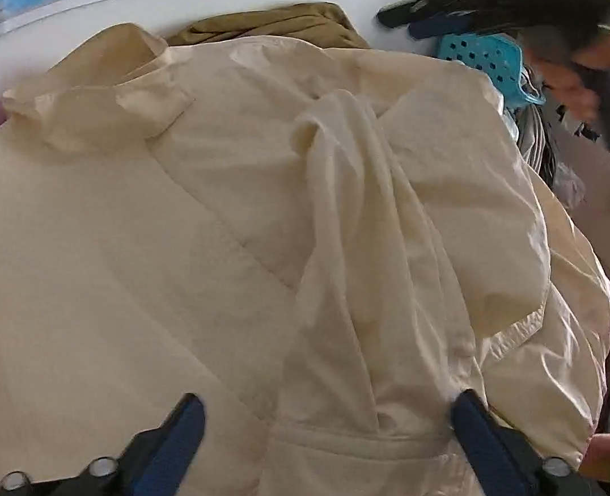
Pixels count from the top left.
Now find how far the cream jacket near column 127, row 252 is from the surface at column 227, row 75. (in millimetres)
Approximately 189 mm
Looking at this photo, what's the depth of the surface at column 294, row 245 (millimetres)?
Approximately 217 mm
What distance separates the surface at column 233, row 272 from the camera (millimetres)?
Approximately 209 mm
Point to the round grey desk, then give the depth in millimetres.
There isn't a round grey desk in this view.
